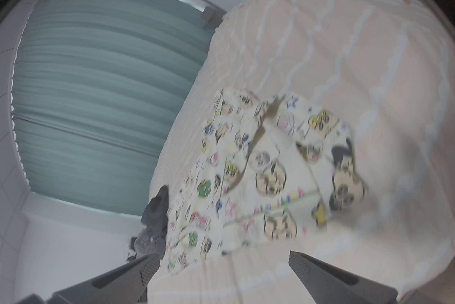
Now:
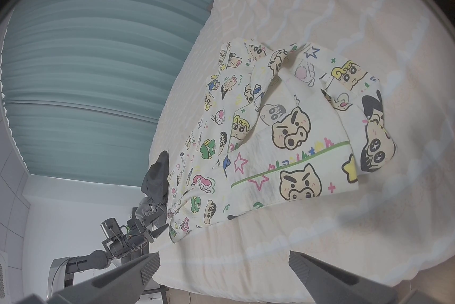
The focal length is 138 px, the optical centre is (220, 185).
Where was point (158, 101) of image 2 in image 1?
[158, 135]
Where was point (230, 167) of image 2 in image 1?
[222, 210]
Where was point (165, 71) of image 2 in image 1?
[166, 107]
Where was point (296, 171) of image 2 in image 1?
[276, 215]
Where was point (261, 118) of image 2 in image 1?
[249, 163]
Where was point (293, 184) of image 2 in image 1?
[275, 226]
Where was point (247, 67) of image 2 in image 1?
[237, 115]
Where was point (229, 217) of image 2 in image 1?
[223, 253]
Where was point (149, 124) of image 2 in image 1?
[149, 157]
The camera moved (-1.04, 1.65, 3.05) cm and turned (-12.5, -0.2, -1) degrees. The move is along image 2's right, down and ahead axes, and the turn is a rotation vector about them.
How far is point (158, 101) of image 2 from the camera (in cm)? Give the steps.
Same point in image 1: (158, 135)
Lens distortion: too large to triangulate
Depth by eye ~ 138.8 cm
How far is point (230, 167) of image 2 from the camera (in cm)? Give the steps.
Same point in image 1: (222, 210)
Lens distortion: small
With the camera's turn undone = (222, 210) rotated by (12.5, 0.2, 1) degrees = (222, 180)
Disparity in y = 180 - 167 = 13 px
Pixels from centre = 180 - 185 = -5 px
Depth = (focal length * move down - pixels from centre * move ahead) / disparity = (138 * 1.65 - (-5) * 3.05) / 13 = (227.7 - (-15.25)) / 13 = 242.95 / 13 = 18.7 cm
